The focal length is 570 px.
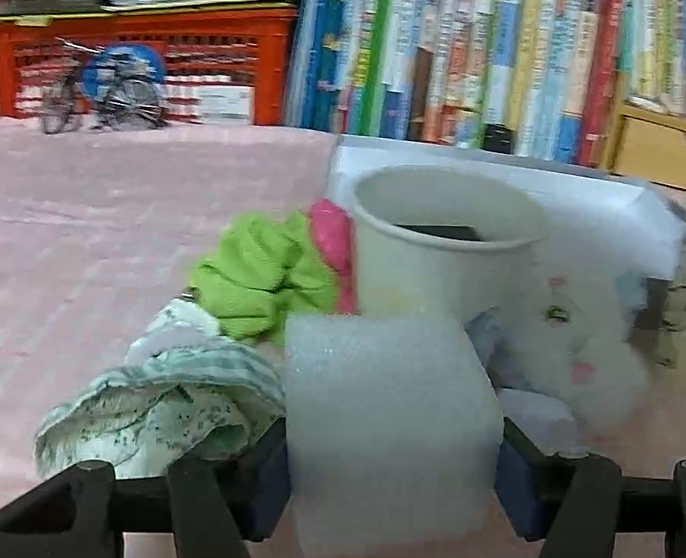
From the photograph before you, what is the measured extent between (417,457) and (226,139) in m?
0.476

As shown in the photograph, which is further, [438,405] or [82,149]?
[82,149]

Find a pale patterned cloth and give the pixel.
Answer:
(159,407)

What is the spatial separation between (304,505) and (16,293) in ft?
0.806

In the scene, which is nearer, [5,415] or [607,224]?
[5,415]

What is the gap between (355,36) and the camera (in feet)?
1.870

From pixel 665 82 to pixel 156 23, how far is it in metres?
0.612

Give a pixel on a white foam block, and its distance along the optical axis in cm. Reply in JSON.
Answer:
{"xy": [391, 430], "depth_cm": 11.8}

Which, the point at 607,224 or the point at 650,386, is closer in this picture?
the point at 650,386

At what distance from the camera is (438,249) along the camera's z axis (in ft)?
0.591

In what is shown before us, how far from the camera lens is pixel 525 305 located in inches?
9.25

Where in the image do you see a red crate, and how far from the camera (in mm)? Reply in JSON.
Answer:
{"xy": [136, 66], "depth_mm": 562}

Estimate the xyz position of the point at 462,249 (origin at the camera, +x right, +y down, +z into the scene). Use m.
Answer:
(0.038, -0.010, 0.179)

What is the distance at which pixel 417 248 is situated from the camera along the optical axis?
0.599 ft

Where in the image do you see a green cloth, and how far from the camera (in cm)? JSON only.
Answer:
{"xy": [257, 277], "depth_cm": 23.9}

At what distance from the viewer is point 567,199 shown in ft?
1.592

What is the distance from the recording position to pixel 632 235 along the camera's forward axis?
0.431 meters

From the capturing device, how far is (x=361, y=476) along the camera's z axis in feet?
0.390

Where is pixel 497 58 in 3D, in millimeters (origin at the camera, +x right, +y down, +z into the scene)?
(178, -263, 620)

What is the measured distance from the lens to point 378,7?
56.8cm

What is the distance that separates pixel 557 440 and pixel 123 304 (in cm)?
22.3
